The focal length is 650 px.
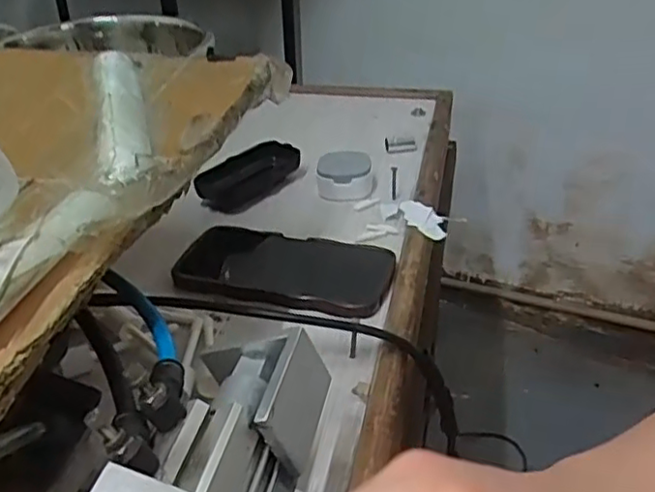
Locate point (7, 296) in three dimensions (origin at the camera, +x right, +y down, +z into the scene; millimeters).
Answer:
(-117, 19, 235)

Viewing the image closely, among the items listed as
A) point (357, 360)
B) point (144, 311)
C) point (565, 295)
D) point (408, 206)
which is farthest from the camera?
point (565, 295)

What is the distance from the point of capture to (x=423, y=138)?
747 millimetres

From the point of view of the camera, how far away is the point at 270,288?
0.498m

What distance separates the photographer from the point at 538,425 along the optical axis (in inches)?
52.30

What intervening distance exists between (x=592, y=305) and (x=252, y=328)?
1.219 m

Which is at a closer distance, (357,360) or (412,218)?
(357,360)

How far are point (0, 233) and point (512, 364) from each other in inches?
50.07

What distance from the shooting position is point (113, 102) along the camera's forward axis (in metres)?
0.370

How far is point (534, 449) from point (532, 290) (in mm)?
403

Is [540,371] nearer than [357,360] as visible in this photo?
No

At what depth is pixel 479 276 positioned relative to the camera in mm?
1620

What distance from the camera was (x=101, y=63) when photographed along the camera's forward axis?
0.425 meters

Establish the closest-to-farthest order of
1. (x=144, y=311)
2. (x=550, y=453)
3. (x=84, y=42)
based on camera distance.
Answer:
(x=144, y=311)
(x=84, y=42)
(x=550, y=453)

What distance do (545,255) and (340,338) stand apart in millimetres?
1178

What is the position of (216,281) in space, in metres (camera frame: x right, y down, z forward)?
(-0.087, 0.028, 0.504)

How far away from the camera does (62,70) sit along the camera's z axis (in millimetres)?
463

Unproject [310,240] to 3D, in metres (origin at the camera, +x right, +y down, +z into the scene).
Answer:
(-0.015, -0.004, 0.540)

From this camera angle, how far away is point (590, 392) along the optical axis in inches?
53.17

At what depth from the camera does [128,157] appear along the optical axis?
318 millimetres

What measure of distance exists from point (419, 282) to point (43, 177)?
28.0 cm

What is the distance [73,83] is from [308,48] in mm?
1564

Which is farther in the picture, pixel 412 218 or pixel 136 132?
pixel 412 218
